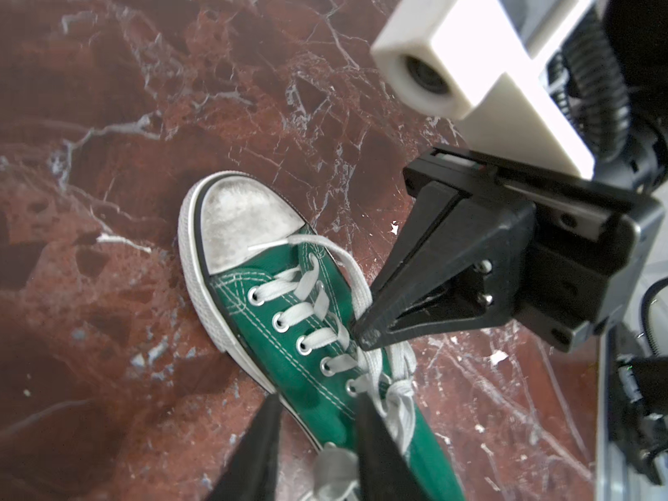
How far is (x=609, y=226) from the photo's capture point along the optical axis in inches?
4.11

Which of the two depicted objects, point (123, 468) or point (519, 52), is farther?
point (123, 468)

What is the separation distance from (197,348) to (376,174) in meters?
0.23

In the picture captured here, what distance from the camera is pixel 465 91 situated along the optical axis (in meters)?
0.08

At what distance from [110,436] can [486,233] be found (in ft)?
0.62

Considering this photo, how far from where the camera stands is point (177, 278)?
0.543ft

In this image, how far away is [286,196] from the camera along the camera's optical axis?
0.753 ft

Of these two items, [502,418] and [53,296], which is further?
[502,418]

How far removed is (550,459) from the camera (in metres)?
0.28

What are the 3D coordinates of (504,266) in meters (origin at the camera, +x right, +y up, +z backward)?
(0.073, -0.006, -0.126)

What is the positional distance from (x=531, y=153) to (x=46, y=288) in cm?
23.1

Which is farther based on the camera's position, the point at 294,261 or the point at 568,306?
the point at 294,261

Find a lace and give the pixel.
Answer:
[351,268]

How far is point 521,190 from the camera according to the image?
0.12 m

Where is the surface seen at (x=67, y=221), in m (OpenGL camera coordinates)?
(-0.148, 0.015, -0.146)

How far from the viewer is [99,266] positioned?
0.15m

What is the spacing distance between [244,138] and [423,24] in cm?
18.3

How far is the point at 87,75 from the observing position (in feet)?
0.59
